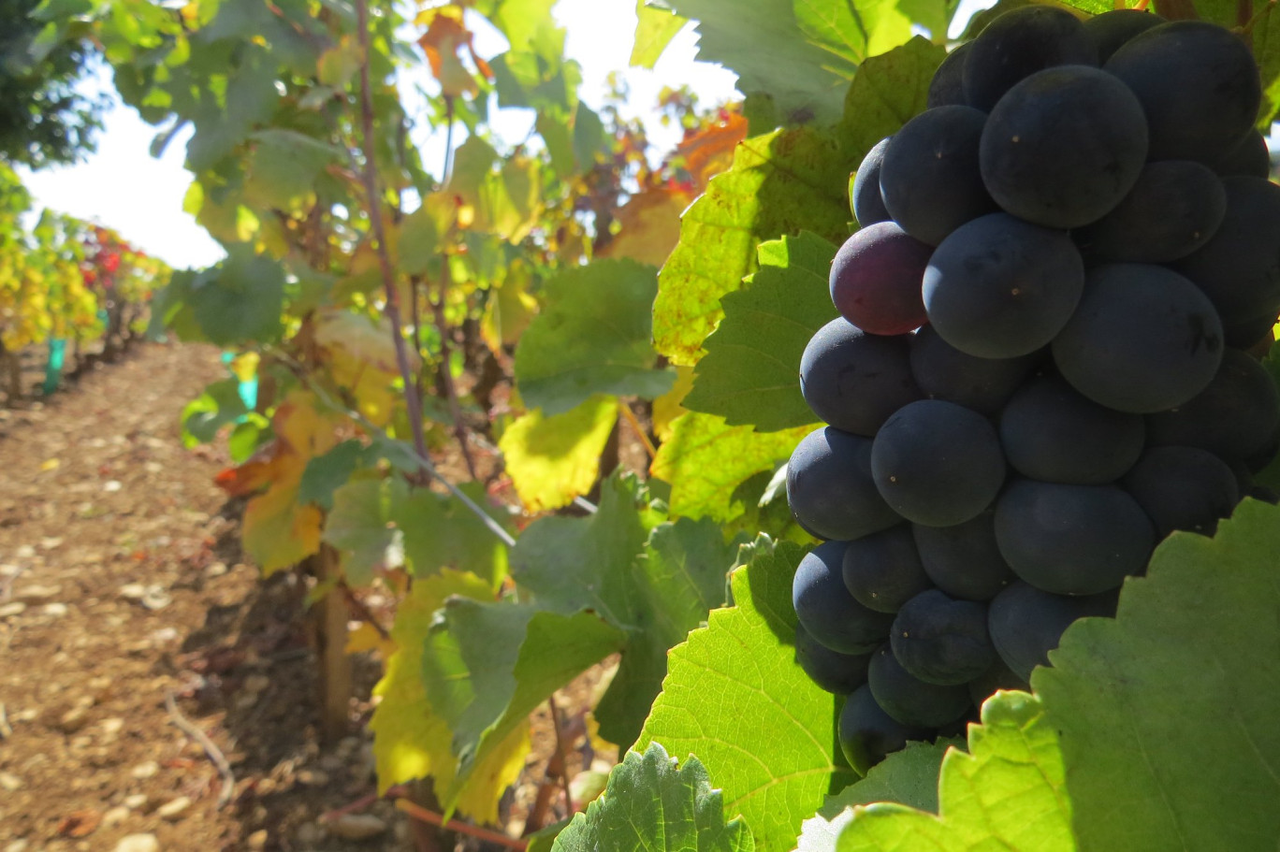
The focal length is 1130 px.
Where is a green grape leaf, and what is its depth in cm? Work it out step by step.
Location: (781, 195)
Endpoints: (653, 334), (929, 45)
Apparent size = sqrt((929 - 653)^2 + (334 - 45)^2) = 400 px
Physical size ≈ 4.9 cm
Depth = focal length * physical size / apparent size = 1130 * 4.9 / 400 = 13.8 cm
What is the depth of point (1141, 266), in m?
0.105
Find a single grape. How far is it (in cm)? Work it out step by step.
Location: (1064, 146)
Endpoints: (992, 197), (1134, 97)
Apparent size = sqrt((1134 - 992)^2 + (197 - 97)^2) = 174 px
Physical size ≈ 1.6 cm
Depth = focal length * physical size / apparent size = 1130 * 1.6 / 174 = 10.4 cm
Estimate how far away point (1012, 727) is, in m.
0.101
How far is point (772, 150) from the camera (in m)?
0.138
